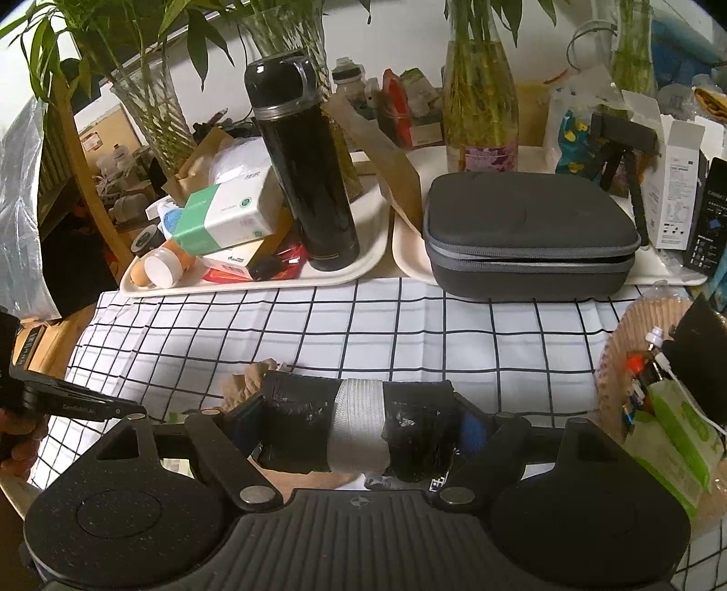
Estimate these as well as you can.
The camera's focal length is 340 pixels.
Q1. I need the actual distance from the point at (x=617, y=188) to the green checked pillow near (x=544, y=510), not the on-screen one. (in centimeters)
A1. I don't see the green checked pillow anywhere in the frame.

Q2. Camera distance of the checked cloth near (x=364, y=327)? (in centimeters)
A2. 33.2 centimetres

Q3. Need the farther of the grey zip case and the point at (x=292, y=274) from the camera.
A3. The point at (x=292, y=274)

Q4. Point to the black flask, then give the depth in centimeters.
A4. (x=305, y=181), 30.3 centimetres

